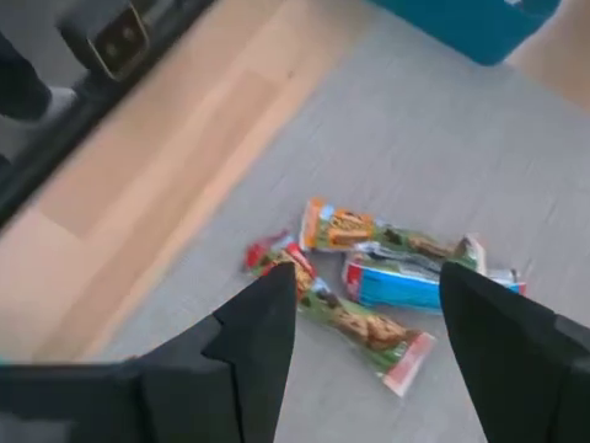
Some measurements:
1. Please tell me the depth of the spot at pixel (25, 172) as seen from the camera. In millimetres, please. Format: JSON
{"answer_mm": 278}
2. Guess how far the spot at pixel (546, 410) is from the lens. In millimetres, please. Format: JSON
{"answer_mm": 61}
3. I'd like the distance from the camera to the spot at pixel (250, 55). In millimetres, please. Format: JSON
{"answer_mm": 335}
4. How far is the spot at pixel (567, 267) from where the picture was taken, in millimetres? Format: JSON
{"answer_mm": 295}
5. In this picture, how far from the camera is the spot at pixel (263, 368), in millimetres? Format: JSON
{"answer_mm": 80}
